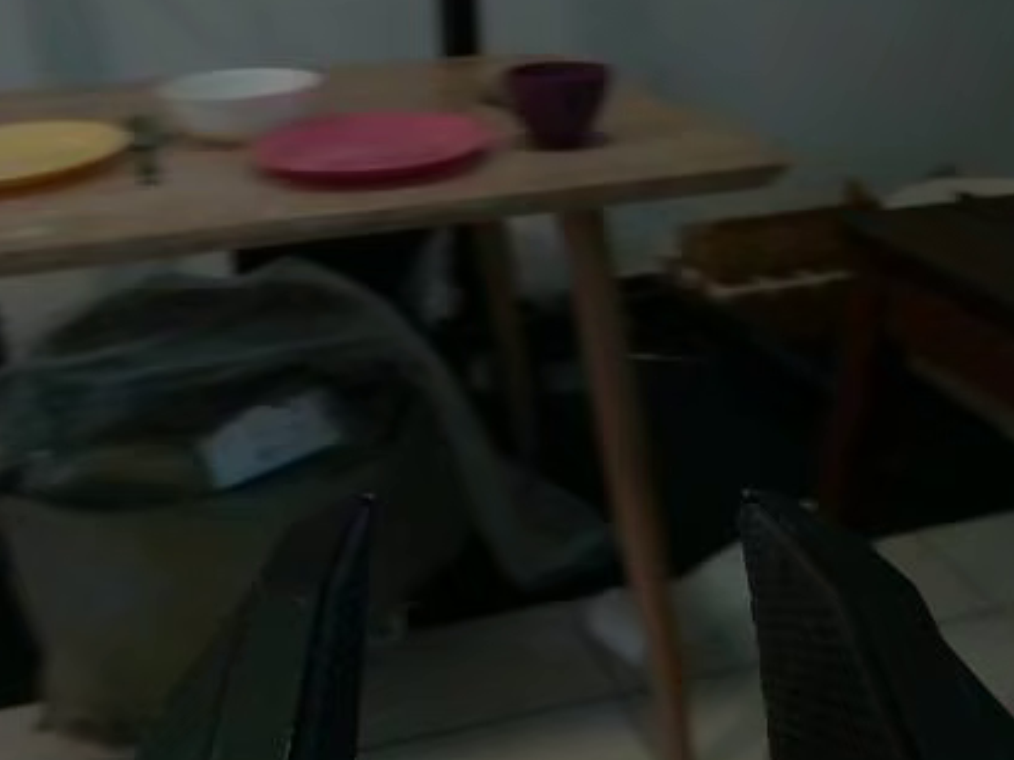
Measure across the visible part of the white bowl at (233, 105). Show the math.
Real size ≈ 12.5 cm
Endpoints: (167, 105), (311, 105)
Apparent size = 311 - 167 = 144 px
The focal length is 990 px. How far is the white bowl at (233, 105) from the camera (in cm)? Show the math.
Distance = focal length · real size / apparent size = 990 · 12.5 / 144 = 85.9 cm
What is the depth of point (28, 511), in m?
0.930
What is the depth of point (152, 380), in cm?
98.0
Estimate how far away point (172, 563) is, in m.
0.918
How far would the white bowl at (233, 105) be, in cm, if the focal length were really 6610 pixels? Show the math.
Distance = focal length · real size / apparent size = 6610 · 12.5 / 144 = 573.8 cm
